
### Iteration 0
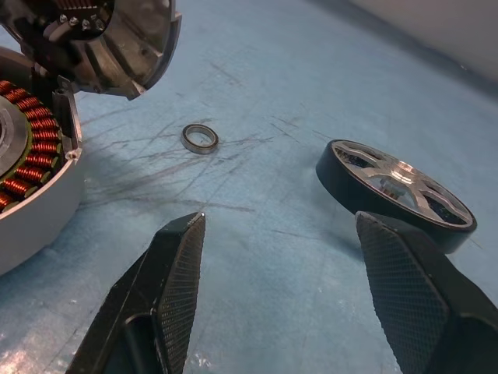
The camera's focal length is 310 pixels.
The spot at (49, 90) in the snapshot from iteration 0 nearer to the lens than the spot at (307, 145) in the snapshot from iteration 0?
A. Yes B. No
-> A

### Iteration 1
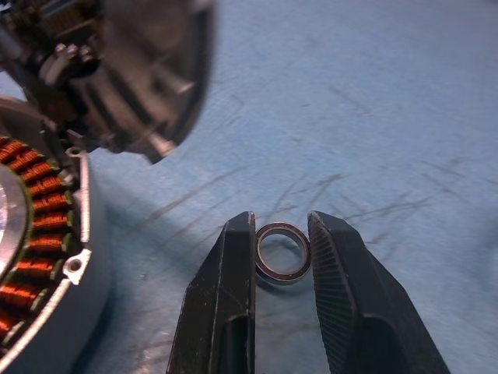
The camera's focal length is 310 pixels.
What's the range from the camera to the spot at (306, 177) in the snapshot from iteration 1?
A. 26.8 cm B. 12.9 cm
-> B
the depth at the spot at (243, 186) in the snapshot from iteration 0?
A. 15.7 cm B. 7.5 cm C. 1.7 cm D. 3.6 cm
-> A
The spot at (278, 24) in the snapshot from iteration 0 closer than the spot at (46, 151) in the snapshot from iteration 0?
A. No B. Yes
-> A
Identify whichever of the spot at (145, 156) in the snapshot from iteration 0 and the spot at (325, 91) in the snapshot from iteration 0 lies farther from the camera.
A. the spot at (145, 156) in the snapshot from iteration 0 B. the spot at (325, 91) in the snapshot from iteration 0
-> B
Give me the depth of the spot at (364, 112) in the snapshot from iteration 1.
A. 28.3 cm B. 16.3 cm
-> B
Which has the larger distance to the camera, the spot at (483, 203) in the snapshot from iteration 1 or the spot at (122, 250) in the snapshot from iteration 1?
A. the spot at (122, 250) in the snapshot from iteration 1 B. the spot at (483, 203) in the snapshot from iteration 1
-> B
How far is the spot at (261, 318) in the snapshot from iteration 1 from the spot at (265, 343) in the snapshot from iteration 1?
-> 0.7 cm.
